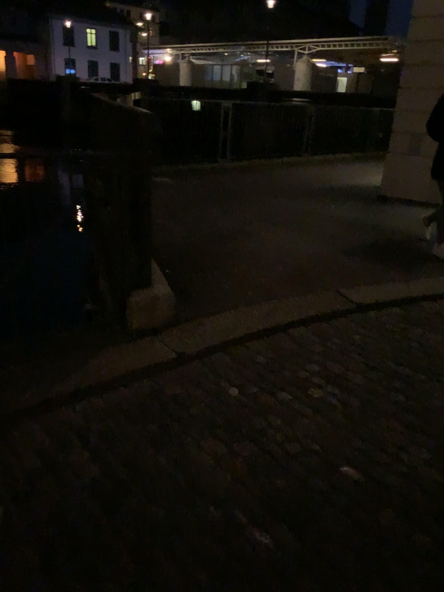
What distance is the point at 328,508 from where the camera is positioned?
170 cm

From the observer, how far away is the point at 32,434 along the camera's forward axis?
6.77 ft

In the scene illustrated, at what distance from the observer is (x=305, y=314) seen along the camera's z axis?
3.24 meters

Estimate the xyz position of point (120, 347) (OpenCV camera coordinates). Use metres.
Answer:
(-0.56, 0.32, 2.71)

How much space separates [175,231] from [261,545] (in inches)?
137

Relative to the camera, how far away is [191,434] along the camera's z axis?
2.09 m

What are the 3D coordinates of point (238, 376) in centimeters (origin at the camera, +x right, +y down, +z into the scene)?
(9, 46, 255)

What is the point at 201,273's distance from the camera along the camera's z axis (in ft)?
12.3

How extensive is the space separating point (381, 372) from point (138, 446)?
1.34m

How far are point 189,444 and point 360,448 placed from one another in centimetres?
70

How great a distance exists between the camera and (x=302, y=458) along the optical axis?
1952 mm

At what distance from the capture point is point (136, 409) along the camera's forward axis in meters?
2.26

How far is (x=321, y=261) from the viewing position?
13.7 feet

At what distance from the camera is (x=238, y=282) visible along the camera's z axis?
11.9ft

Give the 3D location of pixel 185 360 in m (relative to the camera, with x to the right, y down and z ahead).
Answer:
(-0.20, 0.39, 2.67)

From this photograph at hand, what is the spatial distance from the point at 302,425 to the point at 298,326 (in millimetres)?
1026

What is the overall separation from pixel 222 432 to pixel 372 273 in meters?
2.35
